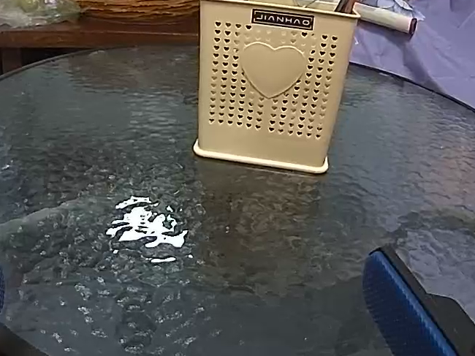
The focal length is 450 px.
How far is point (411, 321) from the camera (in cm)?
7.9
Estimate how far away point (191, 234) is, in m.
0.332
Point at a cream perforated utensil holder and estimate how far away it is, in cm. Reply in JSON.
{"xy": [272, 63], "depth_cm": 38.8}
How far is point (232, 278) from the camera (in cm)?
28.8
